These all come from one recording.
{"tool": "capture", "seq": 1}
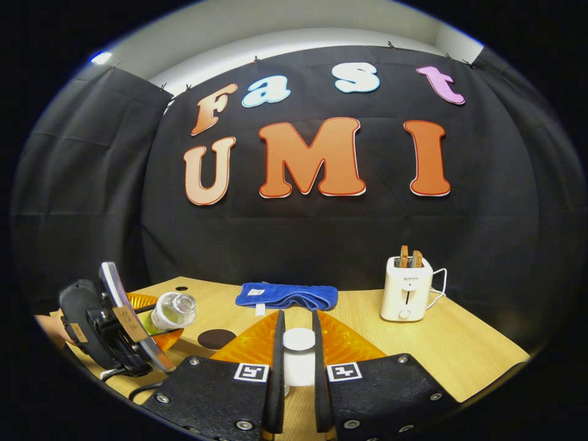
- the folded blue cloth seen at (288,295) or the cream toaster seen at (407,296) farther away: folded blue cloth
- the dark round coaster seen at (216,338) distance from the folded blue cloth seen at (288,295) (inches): 10
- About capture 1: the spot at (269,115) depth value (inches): 26
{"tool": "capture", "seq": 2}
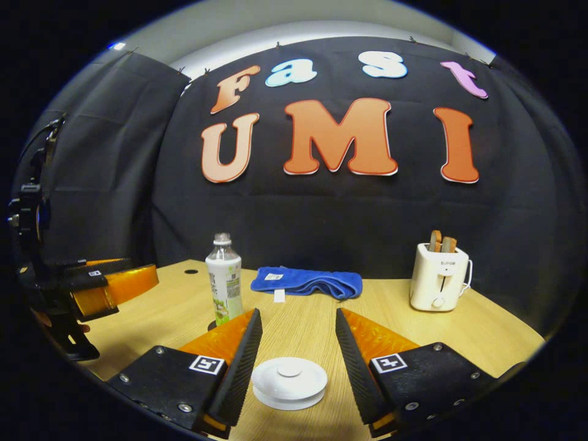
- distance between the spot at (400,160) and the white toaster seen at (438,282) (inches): 15
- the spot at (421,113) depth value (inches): 17
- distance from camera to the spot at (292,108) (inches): 23
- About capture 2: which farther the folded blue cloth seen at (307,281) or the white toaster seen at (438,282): folded blue cloth
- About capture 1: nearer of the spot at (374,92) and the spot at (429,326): spot at (429,326)
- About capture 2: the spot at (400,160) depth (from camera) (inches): 19
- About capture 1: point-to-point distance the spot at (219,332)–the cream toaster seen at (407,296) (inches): 18
